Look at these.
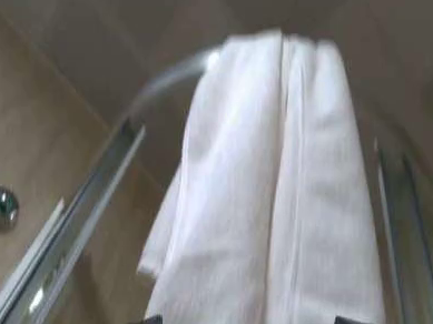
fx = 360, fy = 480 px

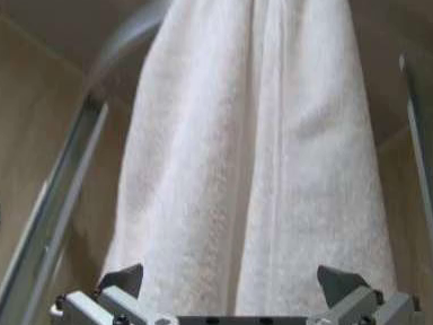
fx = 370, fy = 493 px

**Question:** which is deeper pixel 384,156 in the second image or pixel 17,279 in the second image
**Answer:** pixel 384,156 in the second image

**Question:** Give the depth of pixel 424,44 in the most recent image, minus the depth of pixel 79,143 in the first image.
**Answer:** -728mm

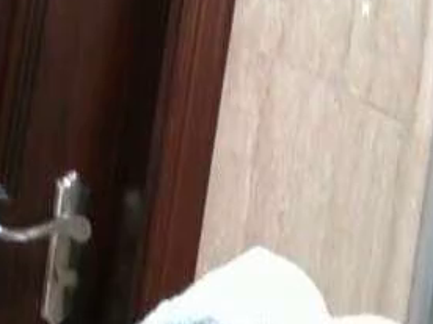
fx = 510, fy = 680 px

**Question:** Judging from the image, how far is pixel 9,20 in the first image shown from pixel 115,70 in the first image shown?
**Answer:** approximately 372mm

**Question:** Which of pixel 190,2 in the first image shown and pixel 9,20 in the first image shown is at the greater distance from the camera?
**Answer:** pixel 9,20 in the first image shown

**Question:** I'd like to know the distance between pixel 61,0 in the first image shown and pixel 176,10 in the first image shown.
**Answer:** approximately 374mm

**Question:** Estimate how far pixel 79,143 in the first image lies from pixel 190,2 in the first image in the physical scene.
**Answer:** approximately 516mm

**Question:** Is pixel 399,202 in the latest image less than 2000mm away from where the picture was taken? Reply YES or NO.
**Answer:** YES

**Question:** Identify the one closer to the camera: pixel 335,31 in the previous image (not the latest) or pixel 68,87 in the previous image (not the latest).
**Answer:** pixel 335,31 in the previous image (not the latest)

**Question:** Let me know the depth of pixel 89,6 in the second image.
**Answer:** approximately 1016mm

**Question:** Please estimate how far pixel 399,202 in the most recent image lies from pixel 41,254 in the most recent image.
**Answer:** approximately 591mm

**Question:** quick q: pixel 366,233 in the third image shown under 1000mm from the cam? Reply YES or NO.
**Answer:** YES

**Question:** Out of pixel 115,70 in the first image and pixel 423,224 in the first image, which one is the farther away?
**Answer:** pixel 115,70 in the first image

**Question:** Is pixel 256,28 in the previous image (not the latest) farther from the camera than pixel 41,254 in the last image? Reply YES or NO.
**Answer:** NO

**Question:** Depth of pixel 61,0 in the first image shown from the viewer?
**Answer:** approximately 1180mm

